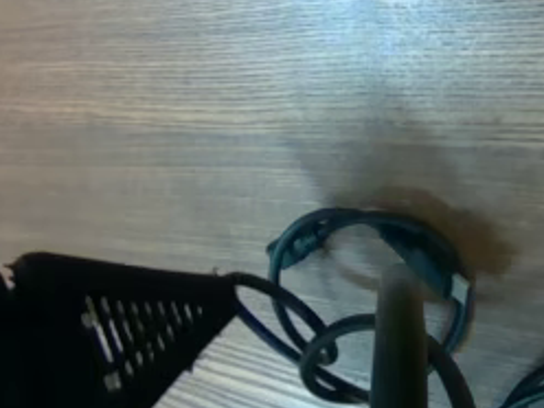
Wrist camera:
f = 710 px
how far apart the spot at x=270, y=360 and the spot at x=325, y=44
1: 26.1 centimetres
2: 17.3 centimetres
2
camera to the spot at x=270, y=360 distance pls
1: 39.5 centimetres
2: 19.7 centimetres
1
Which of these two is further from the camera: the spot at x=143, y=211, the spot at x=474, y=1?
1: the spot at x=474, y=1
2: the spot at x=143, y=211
2
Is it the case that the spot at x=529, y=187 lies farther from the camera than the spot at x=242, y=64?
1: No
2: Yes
1
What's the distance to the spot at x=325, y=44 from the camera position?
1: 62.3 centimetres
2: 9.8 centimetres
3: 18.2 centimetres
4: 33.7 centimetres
4
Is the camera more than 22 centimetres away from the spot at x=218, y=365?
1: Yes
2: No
1
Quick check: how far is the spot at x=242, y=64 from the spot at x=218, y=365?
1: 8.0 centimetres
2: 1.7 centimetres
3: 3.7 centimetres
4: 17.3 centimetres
4
